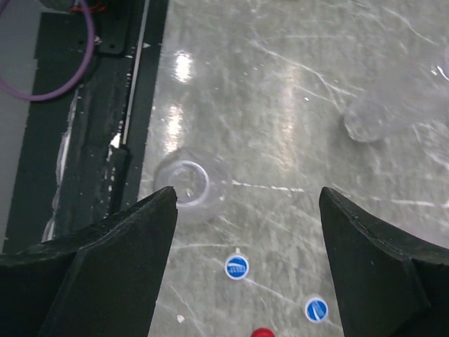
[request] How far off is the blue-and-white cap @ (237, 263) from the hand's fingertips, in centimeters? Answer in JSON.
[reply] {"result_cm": 25.5}
